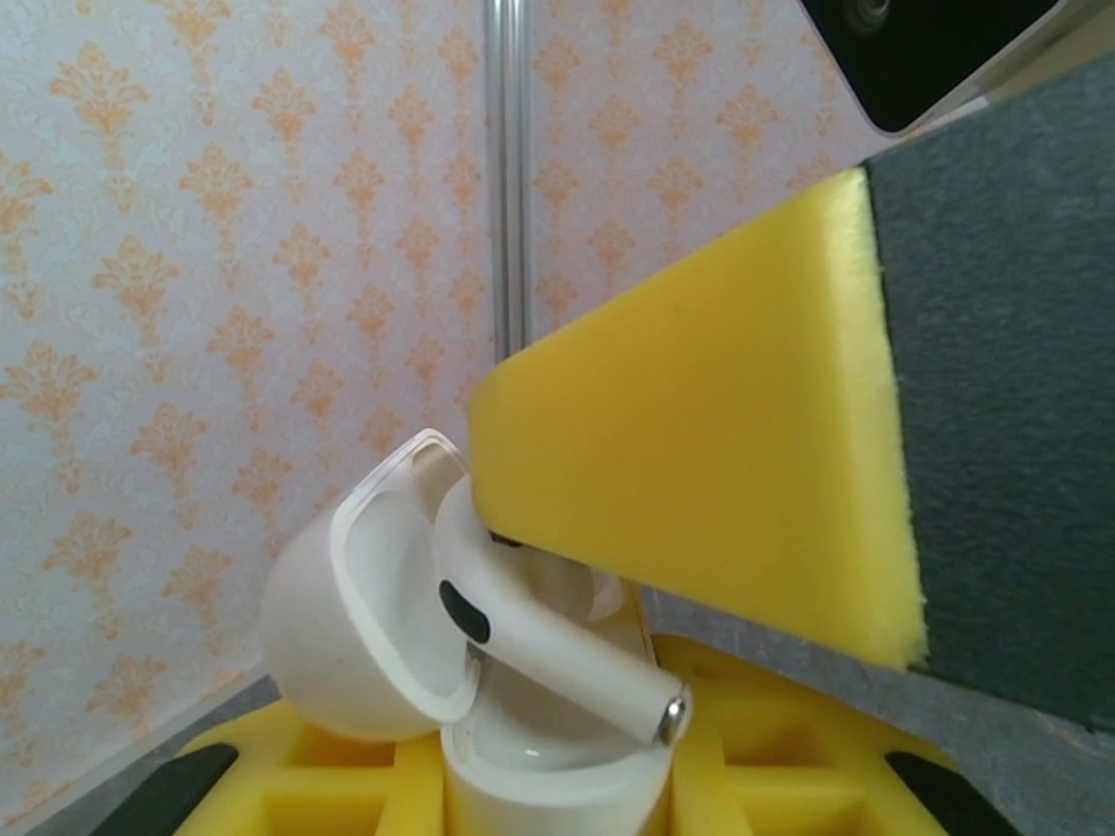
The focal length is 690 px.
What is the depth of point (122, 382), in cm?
49.4
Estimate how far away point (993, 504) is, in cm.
4.2
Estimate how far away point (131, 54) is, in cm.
45.9
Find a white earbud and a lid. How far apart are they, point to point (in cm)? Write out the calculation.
White earbud: pixel (490, 600), depth ≈ 6.4 cm
Lid: pixel (366, 652), depth ≈ 5.4 cm
Difference across the image ≈ 0.9 cm
Depth difference = 6.4 − 5.4 = 1.0 cm
Total distance = √(difference across the image² + depth difference²) = √(0.9² + 1.0²) = 1.3 cm
